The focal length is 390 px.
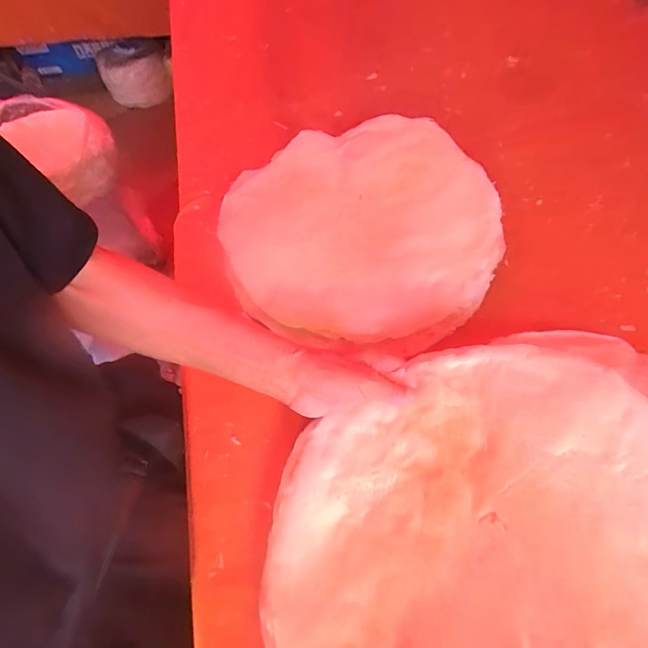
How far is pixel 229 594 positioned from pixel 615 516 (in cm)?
32.9

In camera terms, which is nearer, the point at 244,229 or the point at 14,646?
the point at 14,646

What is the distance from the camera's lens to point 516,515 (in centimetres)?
31.7

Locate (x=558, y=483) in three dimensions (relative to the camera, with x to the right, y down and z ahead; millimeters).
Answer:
(190, 130, 317)

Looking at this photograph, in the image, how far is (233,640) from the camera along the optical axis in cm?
33.6

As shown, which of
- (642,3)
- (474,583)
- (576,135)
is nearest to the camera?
(474,583)

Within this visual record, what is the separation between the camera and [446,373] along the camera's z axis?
0.37 m

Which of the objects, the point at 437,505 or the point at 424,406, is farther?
the point at 424,406

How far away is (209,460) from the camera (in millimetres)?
420

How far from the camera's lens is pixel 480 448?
1.127 ft

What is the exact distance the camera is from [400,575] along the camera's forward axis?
0.31 meters

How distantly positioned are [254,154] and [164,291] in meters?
0.43

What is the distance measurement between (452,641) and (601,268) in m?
0.44

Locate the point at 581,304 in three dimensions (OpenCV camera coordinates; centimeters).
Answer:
(31.5, -2.4, 47.7)

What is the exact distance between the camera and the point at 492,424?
348 mm

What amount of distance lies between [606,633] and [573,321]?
1.021ft

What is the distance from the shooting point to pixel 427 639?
286 millimetres

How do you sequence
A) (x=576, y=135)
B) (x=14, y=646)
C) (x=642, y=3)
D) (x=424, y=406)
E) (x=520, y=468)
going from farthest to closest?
(x=642, y=3)
(x=576, y=135)
(x=424, y=406)
(x=520, y=468)
(x=14, y=646)

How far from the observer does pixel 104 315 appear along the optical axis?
330mm

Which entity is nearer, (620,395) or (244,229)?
(620,395)

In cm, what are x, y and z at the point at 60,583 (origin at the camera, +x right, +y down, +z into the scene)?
(-15.1, 14.8, 22.3)

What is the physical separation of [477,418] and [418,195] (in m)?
0.31

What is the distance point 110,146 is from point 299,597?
4.300 ft
